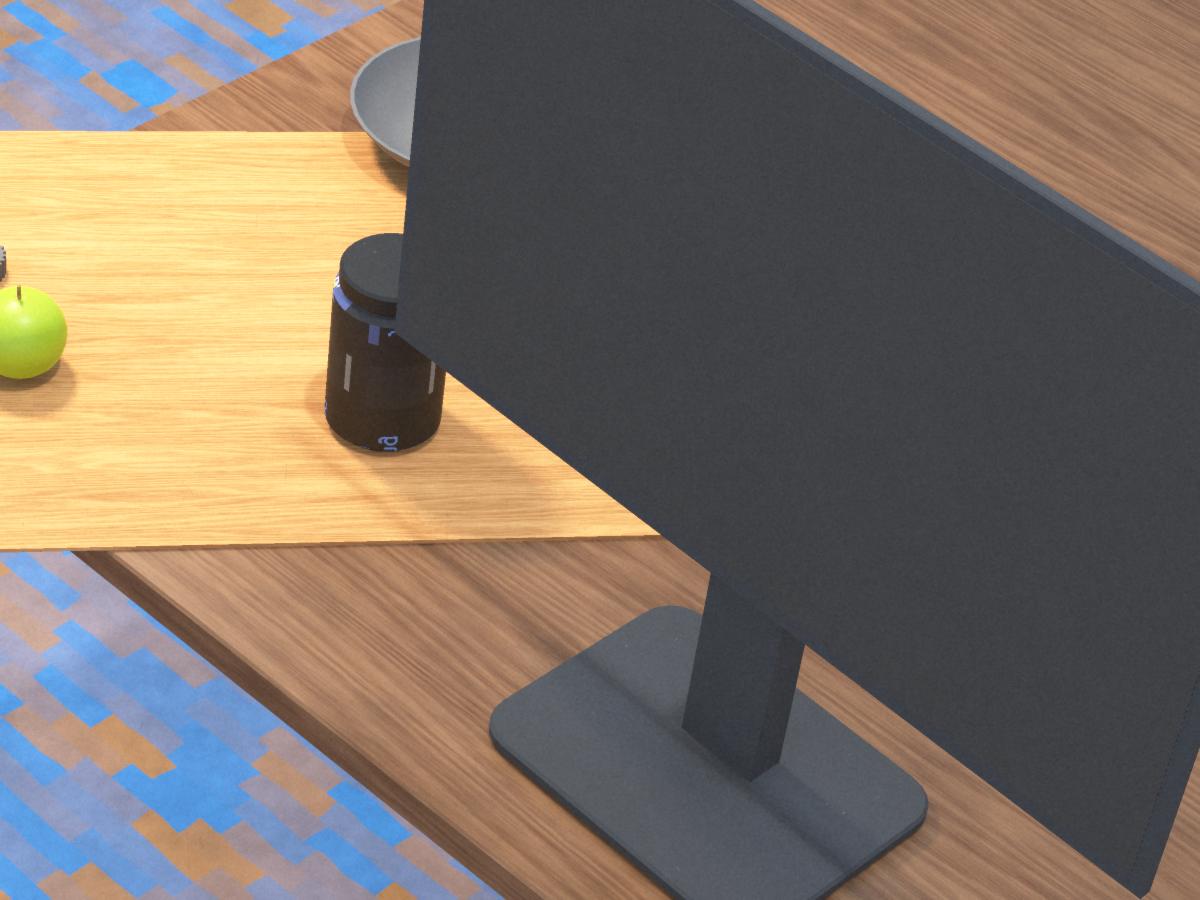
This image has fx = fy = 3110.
Q: Does the camera see the monitor near (815,436) from a shorter distance than the jar near (376,360)?
A: yes
Q: Point (91,554): more than 4 m from the lens or not?
A: no
Q: Let me check the distance from the monitor near (815,436) to the jar near (376,360). [m] Number only.
A: 0.41
Q: Estimate the distance between the camera and point (636,734). [m] Number only.
A: 1.80
Q: What depth does the camera see point (522,73) at (m)? Number only.
A: 1.65
Q: Distance of point (1138,670) from the lens (m)? Number only.
A: 1.50
Q: distance camera point (468,409)
[m] Number only.
A: 2.01
Q: What depth would a depth sensor at the camera report for point (617,510) (m)? Number only.
A: 1.96
